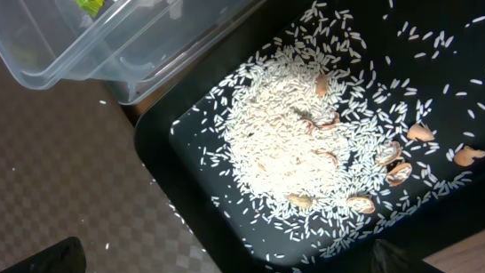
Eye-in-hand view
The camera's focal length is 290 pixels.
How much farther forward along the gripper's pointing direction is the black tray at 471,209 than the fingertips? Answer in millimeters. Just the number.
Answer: 82
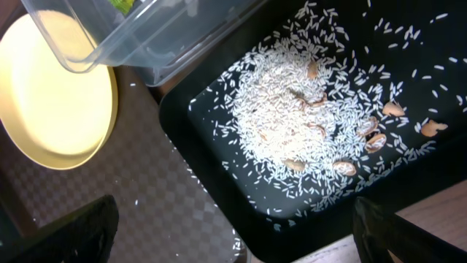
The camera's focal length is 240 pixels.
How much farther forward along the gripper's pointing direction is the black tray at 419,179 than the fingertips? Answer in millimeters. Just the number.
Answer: 83
